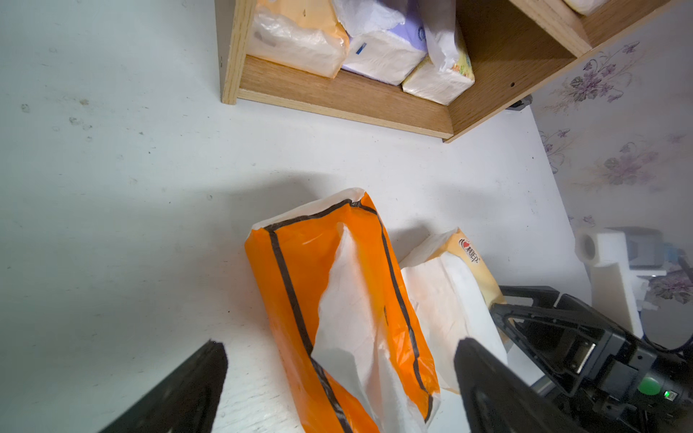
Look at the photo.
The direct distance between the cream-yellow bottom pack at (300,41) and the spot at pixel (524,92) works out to 0.264m.
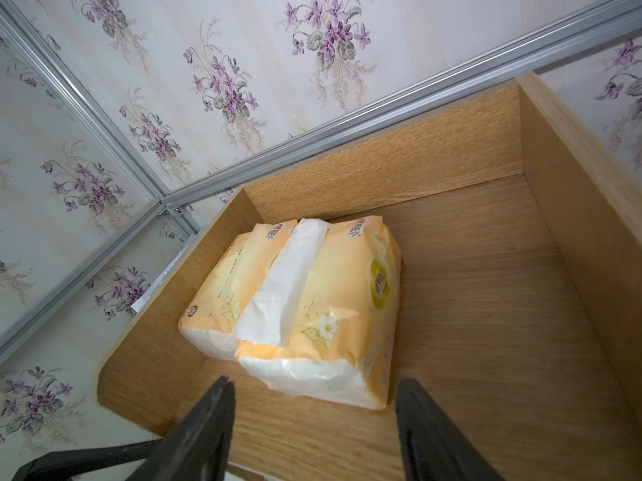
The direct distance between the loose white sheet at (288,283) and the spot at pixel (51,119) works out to 0.674m.
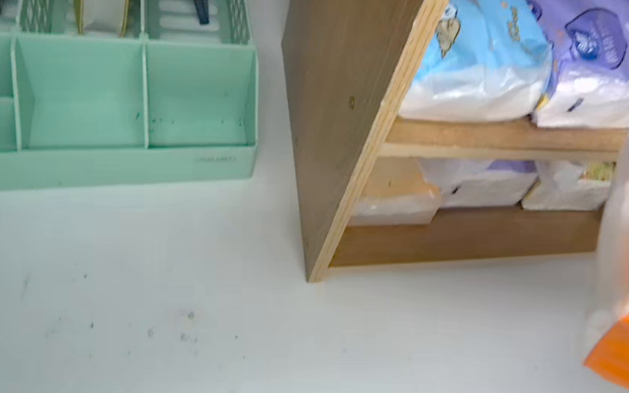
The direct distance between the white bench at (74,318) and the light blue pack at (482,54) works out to 0.316m.
